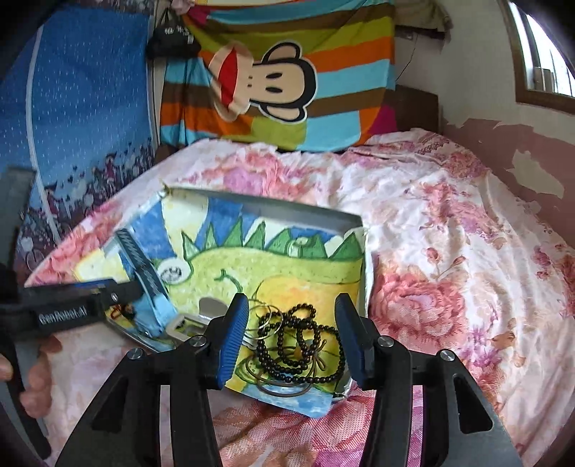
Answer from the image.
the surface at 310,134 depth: 42.2in
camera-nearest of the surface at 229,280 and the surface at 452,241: the surface at 229,280
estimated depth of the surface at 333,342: 7.9in
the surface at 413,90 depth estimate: 45.7in
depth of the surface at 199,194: 14.0in
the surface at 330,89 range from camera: 42.4in
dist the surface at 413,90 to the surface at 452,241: 60.7in
